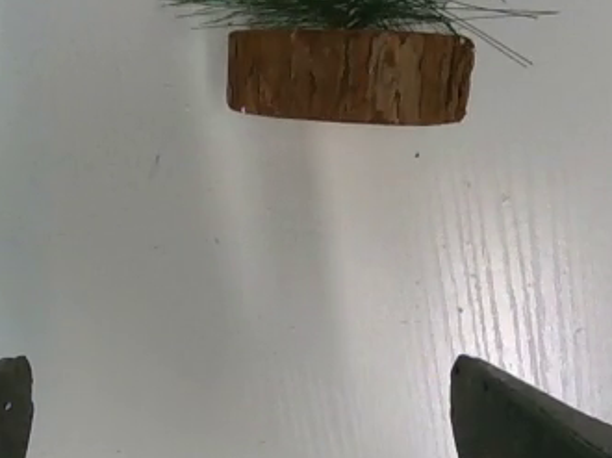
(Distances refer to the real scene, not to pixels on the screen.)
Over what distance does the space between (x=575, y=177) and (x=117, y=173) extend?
0.183 m

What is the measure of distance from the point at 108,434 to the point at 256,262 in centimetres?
9.9

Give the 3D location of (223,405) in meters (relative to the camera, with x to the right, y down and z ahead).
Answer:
(-0.035, 0.074, 0.299)

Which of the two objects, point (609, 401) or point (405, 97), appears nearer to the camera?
point (405, 97)

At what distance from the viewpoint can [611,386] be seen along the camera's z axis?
294 mm

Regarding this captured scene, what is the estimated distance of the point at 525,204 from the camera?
0.295m

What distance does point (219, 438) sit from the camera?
11.79 inches

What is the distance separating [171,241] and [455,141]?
0.397 ft

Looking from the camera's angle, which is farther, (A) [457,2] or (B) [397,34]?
(A) [457,2]

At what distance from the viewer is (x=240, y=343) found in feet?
0.981

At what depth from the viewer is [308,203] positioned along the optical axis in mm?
298

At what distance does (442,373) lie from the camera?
0.296m

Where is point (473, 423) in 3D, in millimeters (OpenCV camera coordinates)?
(31, 37, 136)

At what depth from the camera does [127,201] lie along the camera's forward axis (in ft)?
0.987

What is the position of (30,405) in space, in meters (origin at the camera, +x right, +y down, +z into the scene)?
(-0.057, 0.037, 0.144)

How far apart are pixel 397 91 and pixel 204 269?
0.407ft

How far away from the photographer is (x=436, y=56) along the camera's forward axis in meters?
0.215

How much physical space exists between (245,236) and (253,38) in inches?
3.75

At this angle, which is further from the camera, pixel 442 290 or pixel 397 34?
pixel 442 290

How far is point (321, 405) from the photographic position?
0.978 ft

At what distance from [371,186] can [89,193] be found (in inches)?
4.60
